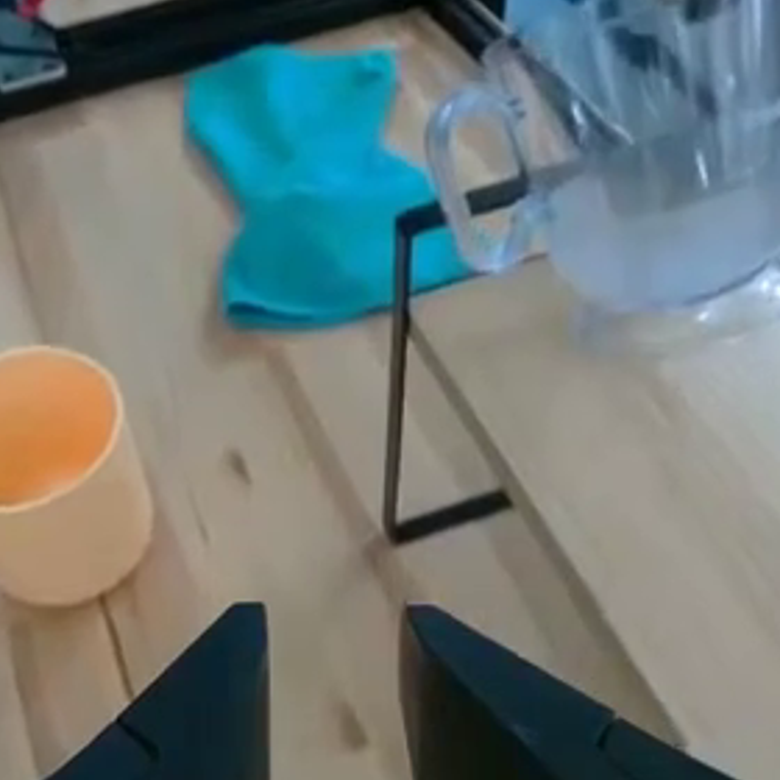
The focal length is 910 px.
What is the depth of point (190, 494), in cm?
44.8
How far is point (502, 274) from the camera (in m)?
0.31
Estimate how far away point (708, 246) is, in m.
0.22
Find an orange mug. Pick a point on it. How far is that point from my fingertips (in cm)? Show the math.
Where the fingertips would meet: pixel (356, 647), depth: about 10.9 cm
Orange mug: pixel (29, 466), depth: about 41.7 cm
Forward = object depth - fingertip depth = 41.7 - 10.9 = 30.8 cm
Right of the fingertips: about -12.0 cm
Down from the fingertips: about -3.0 cm
Distance = sqrt(forward^2 + right^2 + down^2) = sqrt(30.8^2 + (-12.0)^2 + (-3.0)^2) = 33.2 cm
